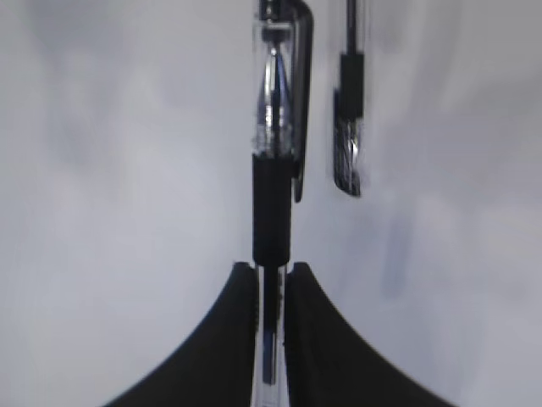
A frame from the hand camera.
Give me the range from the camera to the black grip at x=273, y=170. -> Its depth is about 0.093 m.
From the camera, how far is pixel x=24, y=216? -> That's 0.212 m.
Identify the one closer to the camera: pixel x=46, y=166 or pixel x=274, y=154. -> Pixel x=274, y=154, I think.
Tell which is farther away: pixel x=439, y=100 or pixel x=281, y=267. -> Pixel x=439, y=100, by depth.
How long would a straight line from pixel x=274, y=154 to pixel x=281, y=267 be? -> roughly 0.030 m
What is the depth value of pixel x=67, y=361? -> Looks like 0.241 m.
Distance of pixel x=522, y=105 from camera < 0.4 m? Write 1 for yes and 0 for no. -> 1
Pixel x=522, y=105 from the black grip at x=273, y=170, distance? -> ~0.153 m
